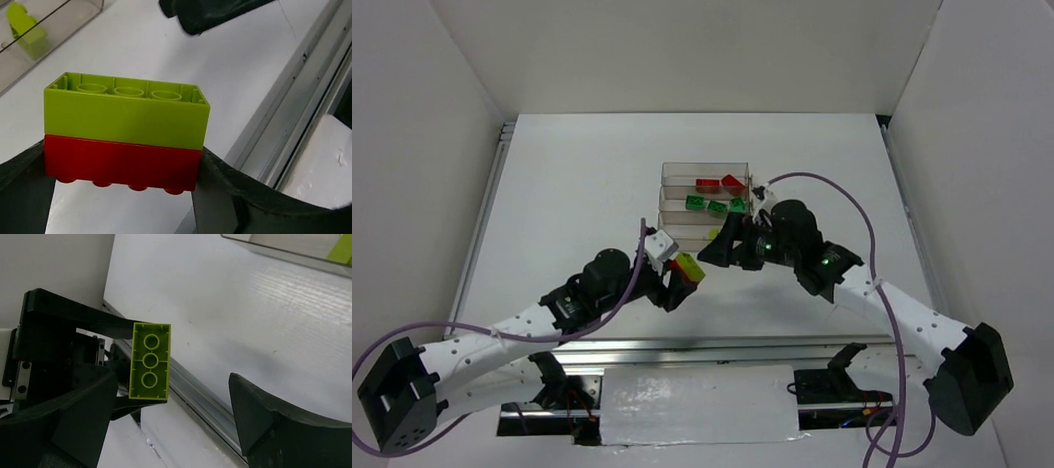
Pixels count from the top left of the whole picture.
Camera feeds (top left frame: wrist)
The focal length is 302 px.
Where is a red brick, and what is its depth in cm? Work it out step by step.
Position in the image: (119, 163)
Edges: (45, 157), (196, 173)
Span in the image = √((196 − 45)² + (173 − 157)²) = 152 px
Actual span ≈ 6.3 cm
Depth = focal length × actual span ÷ span in the image = 302 × 6.3 ÷ 152 = 12.5 cm
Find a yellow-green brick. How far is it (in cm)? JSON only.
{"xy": [127, 113], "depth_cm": 11.6}
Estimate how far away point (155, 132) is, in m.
0.118
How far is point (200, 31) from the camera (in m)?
0.097
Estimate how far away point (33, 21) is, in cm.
29.2
